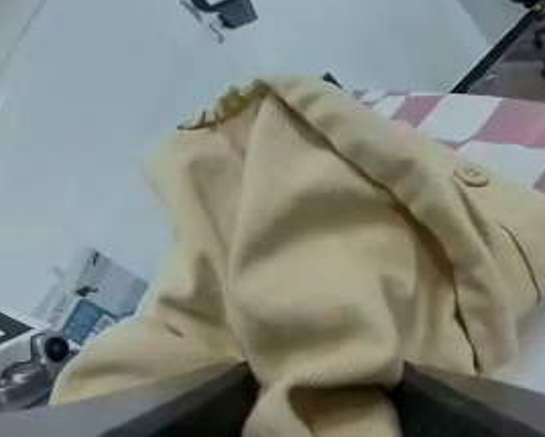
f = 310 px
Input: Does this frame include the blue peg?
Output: No.
Input: Depth reading at the surface at (369, 13)?
Output: 1.42 meters.
Input: From the camera's viewpoint, is the surface at (68, 179) closer in than the surface at (125, 39)?
Output: No.
Input: Give a pixel on any cloth, and its distance along the optical axis in meters. Write "N/A" for anything that's not in the picture.
Output: (324, 218), 0.11 meters
